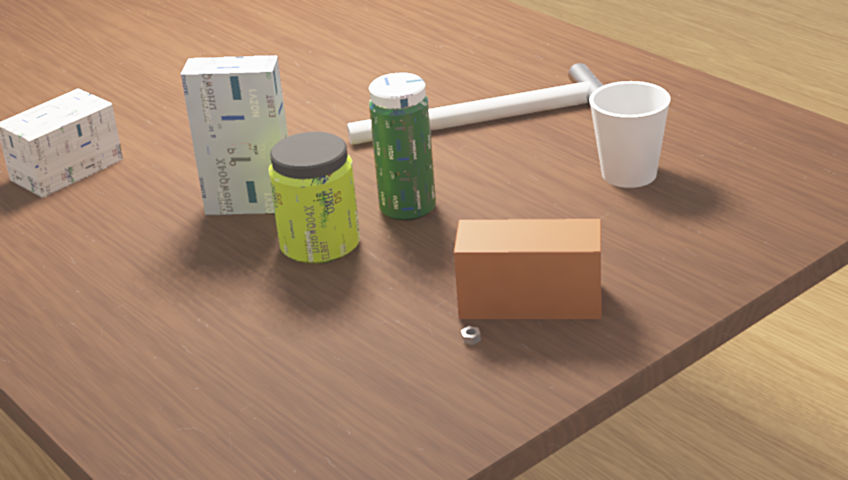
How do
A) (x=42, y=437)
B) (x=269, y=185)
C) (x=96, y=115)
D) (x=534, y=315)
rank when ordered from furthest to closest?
(x=96, y=115), (x=269, y=185), (x=534, y=315), (x=42, y=437)

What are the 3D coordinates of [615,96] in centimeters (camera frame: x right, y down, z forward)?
(20.9, -15.7, 155.0)

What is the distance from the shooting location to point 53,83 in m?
1.876

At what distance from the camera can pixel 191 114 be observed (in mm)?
1485

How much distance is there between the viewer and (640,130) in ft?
4.884

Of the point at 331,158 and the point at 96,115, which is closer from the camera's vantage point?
the point at 331,158

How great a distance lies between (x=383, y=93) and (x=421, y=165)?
3.51 inches

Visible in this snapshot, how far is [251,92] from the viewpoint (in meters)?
1.466

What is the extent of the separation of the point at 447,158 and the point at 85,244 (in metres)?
0.414

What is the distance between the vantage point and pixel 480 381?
1262 mm

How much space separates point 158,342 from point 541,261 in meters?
0.371

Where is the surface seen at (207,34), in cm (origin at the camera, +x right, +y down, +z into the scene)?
(-30.2, -28.7, 198.1)

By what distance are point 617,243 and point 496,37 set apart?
0.546 meters

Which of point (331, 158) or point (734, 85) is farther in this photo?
point (734, 85)

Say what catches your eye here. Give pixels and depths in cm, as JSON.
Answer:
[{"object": "nut", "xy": [471, 335], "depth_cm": 130.8}, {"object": "box", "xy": [234, 130], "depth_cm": 149.1}]

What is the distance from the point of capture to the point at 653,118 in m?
1.485

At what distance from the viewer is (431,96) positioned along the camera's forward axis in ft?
5.782

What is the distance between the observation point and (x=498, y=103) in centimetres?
168.0
